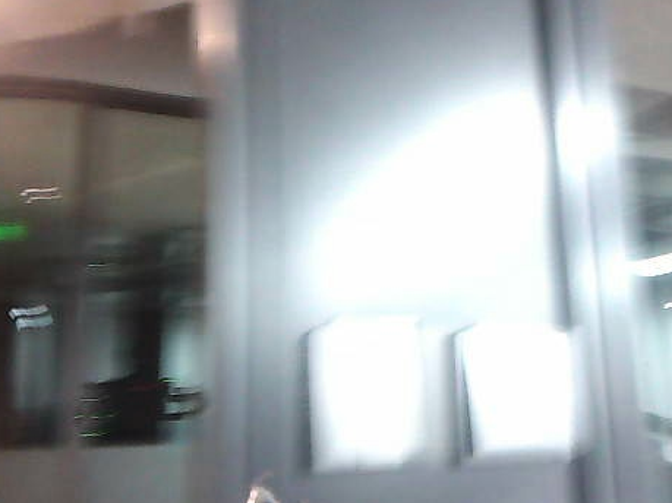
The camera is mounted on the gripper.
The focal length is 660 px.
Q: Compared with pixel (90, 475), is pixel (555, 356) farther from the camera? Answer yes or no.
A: No
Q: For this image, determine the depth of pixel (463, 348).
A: 43.7 centimetres
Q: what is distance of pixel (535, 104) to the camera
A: 49.9 centimetres
